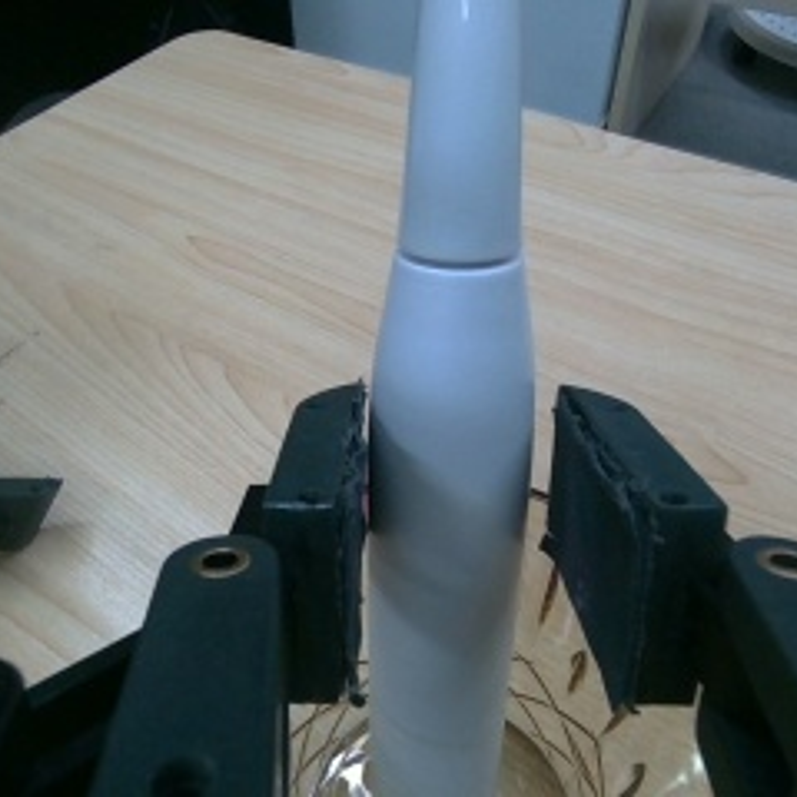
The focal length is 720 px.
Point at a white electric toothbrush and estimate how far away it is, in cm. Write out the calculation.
Pixel: (453, 363)
Edge pixels: (373, 396), (532, 400)
Apparent span = √((532 - 373)² + (400 - 396)²) = 159 px
Physical span ≈ 2.0 cm
Depth = focal length · physical span / apparent span = 720 · 2.0 / 159 = 9.1 cm
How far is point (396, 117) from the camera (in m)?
0.399
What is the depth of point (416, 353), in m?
0.089
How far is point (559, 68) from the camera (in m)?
1.340
